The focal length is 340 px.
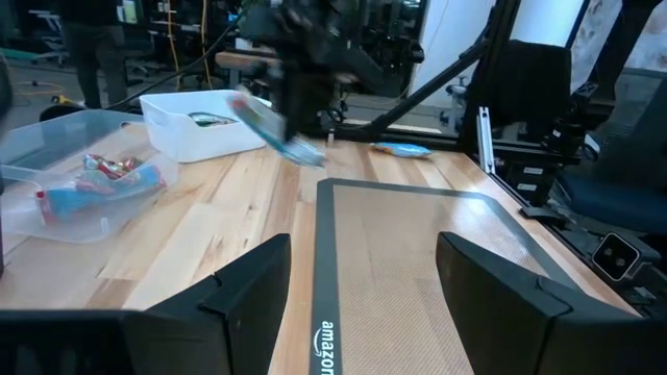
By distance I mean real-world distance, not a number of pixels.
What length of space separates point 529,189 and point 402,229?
1.759 ft

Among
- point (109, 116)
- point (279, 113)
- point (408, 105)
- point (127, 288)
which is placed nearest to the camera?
point (127, 288)

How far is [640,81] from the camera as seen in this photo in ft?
5.857

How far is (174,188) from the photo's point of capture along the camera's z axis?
0.468 m

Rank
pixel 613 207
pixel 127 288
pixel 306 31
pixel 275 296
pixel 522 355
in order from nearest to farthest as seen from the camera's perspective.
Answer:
pixel 522 355
pixel 275 296
pixel 127 288
pixel 306 31
pixel 613 207

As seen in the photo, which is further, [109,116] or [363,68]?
[109,116]

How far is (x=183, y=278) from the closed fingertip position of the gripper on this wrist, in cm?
26.8

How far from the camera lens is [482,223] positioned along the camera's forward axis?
19.21 inches

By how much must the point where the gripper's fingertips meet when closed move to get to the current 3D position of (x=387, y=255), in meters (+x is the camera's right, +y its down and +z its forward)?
(0.049, 0.056, 0.281)

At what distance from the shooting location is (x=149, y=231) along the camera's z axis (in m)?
0.375

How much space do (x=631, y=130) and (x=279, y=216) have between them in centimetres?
219.3

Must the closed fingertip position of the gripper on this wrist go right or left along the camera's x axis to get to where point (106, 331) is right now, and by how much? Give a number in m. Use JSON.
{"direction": "left", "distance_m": 0.034}

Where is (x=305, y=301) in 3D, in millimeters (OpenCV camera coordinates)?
(-28, 103, 314)

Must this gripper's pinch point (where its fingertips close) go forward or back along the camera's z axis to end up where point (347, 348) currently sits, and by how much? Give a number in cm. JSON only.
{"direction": "forward", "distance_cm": 16.5}

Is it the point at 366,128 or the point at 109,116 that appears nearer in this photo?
the point at 109,116

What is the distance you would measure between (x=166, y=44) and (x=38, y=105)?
1.492 m

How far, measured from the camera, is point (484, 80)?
703mm

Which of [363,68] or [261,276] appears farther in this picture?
[363,68]

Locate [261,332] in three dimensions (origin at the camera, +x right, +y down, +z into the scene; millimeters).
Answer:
(-17, 32, 77)

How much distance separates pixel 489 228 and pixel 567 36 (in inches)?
122.60

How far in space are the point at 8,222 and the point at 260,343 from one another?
42.6 cm

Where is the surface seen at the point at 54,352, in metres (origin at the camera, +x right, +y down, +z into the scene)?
(-0.030, 0.017, 0.035)

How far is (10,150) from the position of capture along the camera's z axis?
41.4 cm

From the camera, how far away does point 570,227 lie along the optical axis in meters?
0.509

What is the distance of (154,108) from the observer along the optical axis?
0.529 m

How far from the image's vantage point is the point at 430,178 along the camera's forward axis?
0.614m

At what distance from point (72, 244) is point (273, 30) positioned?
0.298 m
